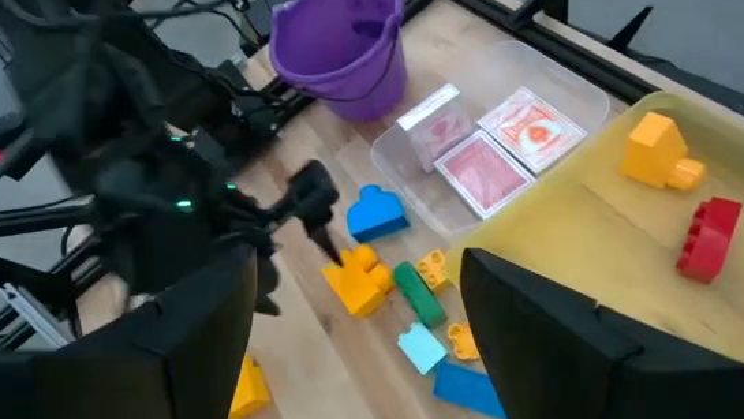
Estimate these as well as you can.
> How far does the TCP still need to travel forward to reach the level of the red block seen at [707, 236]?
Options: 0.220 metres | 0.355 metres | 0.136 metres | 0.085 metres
0.220 metres
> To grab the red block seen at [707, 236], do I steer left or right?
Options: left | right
right
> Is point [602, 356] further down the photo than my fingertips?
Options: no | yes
yes
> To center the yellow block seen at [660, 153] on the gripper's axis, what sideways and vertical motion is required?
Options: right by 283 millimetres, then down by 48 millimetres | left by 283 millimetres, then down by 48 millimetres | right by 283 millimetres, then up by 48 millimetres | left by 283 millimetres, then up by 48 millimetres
right by 283 millimetres, then down by 48 millimetres
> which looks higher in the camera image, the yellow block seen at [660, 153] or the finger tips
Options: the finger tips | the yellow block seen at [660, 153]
the yellow block seen at [660, 153]
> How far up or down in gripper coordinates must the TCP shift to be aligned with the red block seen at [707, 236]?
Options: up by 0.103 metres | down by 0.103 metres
down by 0.103 metres
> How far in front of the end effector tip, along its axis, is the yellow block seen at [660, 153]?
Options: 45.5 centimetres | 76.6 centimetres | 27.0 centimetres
27.0 centimetres
